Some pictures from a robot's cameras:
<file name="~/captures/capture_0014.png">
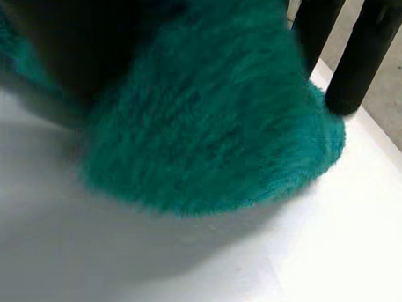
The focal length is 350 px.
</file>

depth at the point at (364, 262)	8 inches
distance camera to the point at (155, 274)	4 inches
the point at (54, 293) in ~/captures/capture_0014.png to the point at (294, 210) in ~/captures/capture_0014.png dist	5 inches
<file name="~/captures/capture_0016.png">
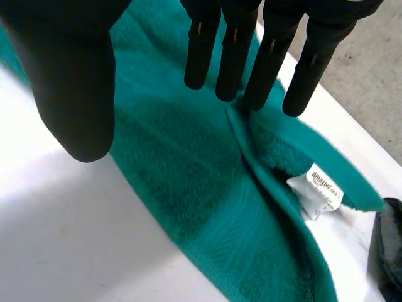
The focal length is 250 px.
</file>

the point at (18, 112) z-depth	5 inches
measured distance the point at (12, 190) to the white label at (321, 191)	8 inches
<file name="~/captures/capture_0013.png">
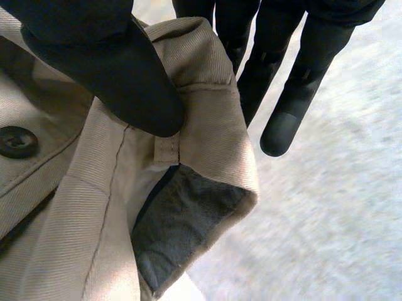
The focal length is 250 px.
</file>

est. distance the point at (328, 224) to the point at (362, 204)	4 inches
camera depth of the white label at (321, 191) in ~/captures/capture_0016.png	8 inches
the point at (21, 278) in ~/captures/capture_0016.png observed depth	4 inches
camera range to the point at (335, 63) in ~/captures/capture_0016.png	21 inches
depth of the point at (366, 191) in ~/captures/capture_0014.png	12 inches
